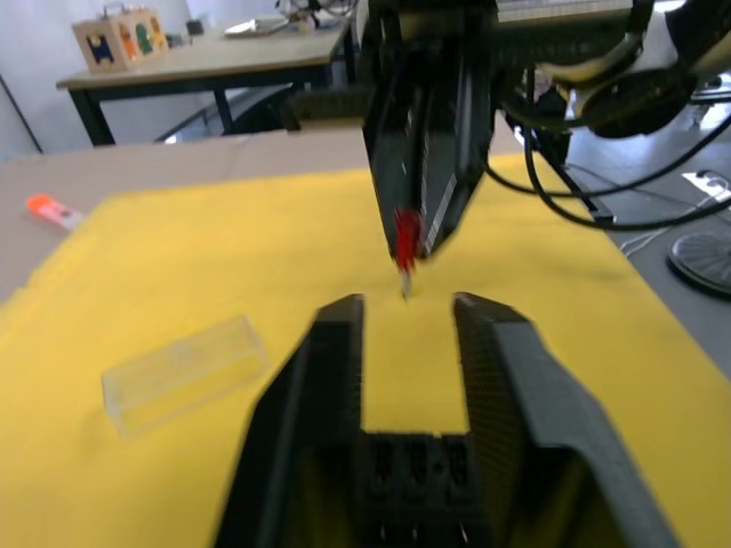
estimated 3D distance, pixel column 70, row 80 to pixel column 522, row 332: 56.7 in
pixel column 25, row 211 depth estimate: 20.4 in
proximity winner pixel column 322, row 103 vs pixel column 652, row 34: pixel column 322, row 103
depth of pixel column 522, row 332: 2.9 in
